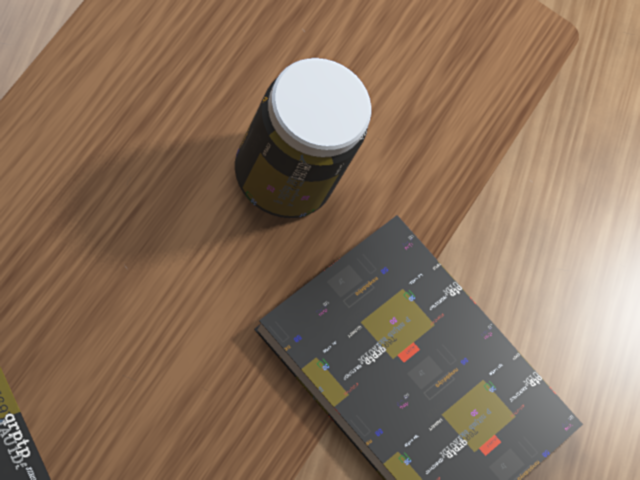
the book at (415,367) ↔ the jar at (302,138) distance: 0.19 m
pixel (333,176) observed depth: 1.35 m
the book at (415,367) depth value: 1.36 m
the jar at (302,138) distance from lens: 1.30 m
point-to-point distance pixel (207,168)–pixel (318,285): 0.12 m
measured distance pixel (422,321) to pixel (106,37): 0.31 m
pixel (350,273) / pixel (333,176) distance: 0.08 m
